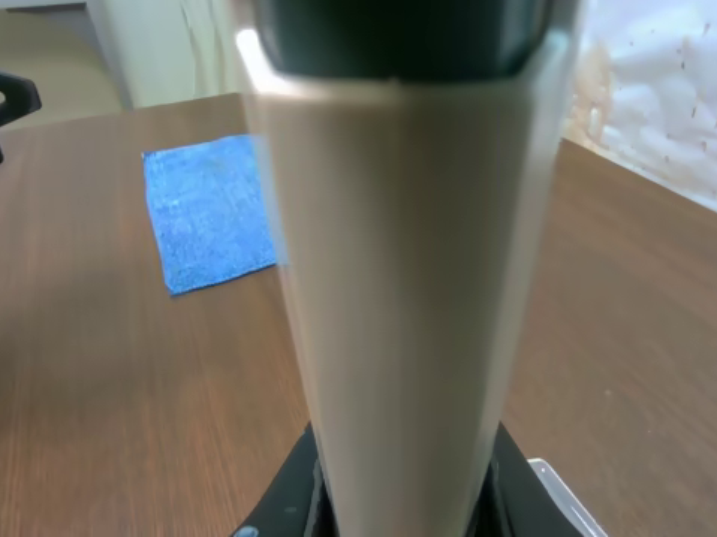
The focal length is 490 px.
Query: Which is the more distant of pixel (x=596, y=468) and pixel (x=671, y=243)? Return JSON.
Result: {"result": "pixel (x=671, y=243)"}
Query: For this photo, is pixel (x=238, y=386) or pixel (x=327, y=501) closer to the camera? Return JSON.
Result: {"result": "pixel (x=327, y=501)"}
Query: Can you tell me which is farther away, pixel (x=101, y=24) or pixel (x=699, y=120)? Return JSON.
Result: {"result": "pixel (x=101, y=24)"}
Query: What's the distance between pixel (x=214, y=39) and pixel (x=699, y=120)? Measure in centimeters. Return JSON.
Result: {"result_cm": 125.5}
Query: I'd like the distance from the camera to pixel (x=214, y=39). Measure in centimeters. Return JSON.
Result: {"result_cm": 136.3}
